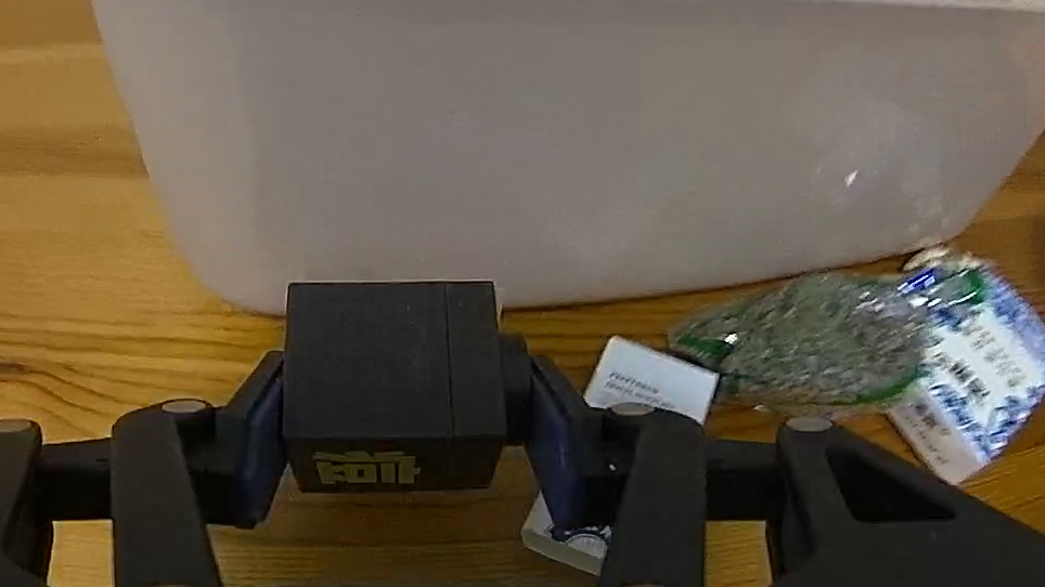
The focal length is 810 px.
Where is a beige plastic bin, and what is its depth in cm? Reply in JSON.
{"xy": [518, 77], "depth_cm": 14.8}
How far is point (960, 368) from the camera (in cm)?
18.7
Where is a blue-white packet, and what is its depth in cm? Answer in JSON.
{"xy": [972, 381], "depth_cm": 18.4}
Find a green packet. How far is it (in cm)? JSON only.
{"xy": [788, 350], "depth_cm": 18.6}
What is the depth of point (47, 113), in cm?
27.6
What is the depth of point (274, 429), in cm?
12.1
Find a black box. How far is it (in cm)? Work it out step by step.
Position in the image: (395, 381)
Edge pixels: (282, 389), (530, 386)
Span in pixels = √((530 − 282)² + (389 − 386)²) = 248 px
True span ≈ 4.1 cm
Distance = focal length × true span / span in pixels = 810 × 4.1 / 248 = 13.4 cm
